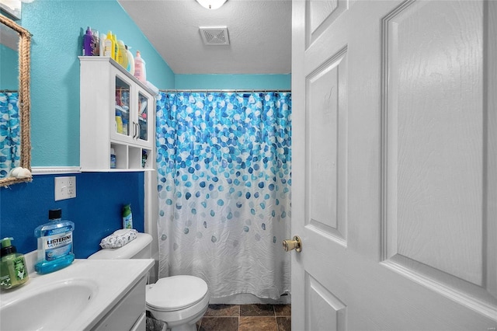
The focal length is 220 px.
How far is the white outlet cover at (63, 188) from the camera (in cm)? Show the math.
Opposite edges: (65, 176), (65, 199)
True size ≈ 11.9 cm
Apparent size = 199 − 176 = 23 px
Distance from the camera = focal length × true size ÷ apparent size = 220 × 11.9 ÷ 23 = 113.8 cm
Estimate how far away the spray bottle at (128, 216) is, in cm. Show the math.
Opposite edges: (126, 204), (127, 229)
True size ≈ 17.5 cm
Apparent size = √((127 − 126)² + (229 − 204)²) = 25 px
Distance from the camera = focal length × true size ÷ apparent size = 220 × 17.5 ÷ 25 = 154.0 cm
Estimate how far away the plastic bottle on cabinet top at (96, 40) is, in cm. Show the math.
Opposite edges: (95, 29), (97, 55)
True size ≈ 14.4 cm
Apparent size = √((97 − 95)² + (55 − 29)²) = 26 px
Distance from the camera = focal length × true size ÷ apparent size = 220 × 14.4 ÷ 26 = 121.8 cm
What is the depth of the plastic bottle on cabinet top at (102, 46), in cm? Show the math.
Opposite edges: (103, 33), (101, 56)
True size ≈ 12.7 cm
Apparent size = √((103 − 101)² + (56 − 33)²) = 23 px
Distance from the camera = focal length × true size ÷ apparent size = 220 × 12.7 ÷ 23 = 121.5 cm
